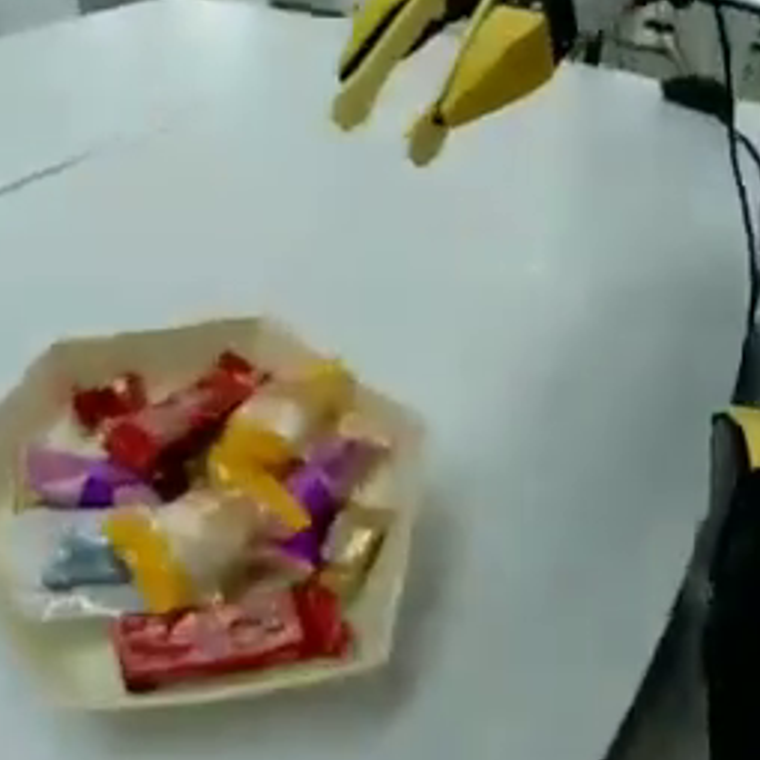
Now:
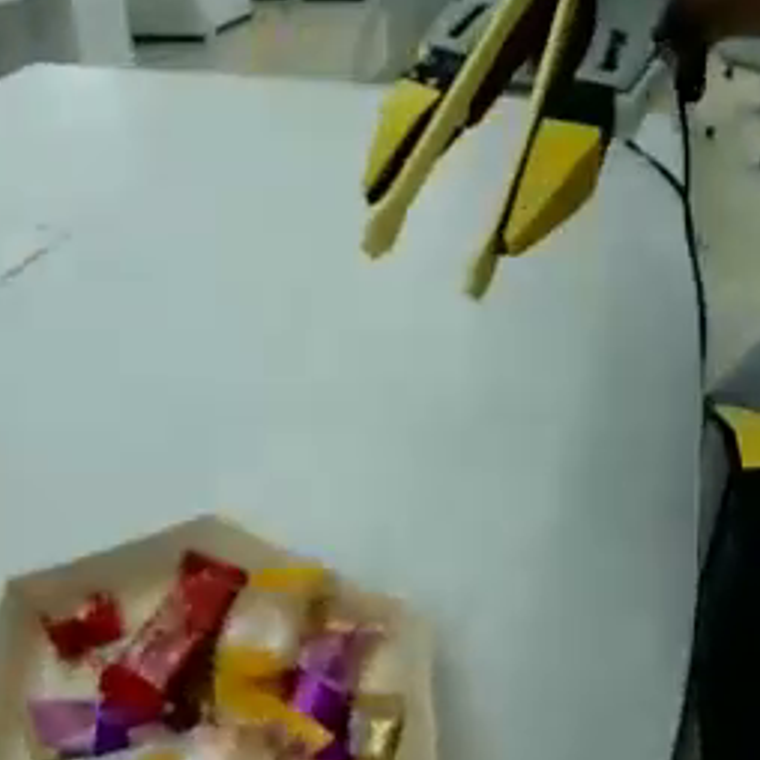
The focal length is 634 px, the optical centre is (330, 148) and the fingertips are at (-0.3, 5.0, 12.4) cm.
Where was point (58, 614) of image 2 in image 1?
[87, 384]
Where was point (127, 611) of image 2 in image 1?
[152, 392]
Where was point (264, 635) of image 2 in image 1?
[276, 420]
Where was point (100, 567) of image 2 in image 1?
[140, 347]
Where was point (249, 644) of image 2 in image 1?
[259, 424]
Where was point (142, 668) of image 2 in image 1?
[148, 425]
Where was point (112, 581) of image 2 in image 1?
[147, 364]
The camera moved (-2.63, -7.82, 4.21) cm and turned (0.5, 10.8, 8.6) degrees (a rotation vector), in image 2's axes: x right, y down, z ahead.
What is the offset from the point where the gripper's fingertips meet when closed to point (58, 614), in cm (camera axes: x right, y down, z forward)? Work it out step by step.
In image 1: (87, 384)
Lens distortion: too large to triangulate
Estimated depth ≈ 22.4 cm
Right of the camera ≈ -13.2 cm
Down from the camera ≈ 22.6 cm
Offset = (right, down, depth) - fingertips = (-13.2, 22.6, 22.4) - (-0.3, 5.0, 12.4) = (-12.9, 17.6, 10.0) cm
Between the fingers? no
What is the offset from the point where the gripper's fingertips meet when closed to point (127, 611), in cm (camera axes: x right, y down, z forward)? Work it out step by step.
In image 1: (152, 392)
Lens distortion: too large to triangulate
Estimated depth ≈ 23.7 cm
Right of the camera ≈ -10.0 cm
Down from the camera ≈ 22.7 cm
Offset = (right, down, depth) - fingertips = (-10.0, 22.7, 23.7) - (-0.3, 5.0, 12.4) = (-9.7, 17.7, 11.3) cm
Between the fingers? no
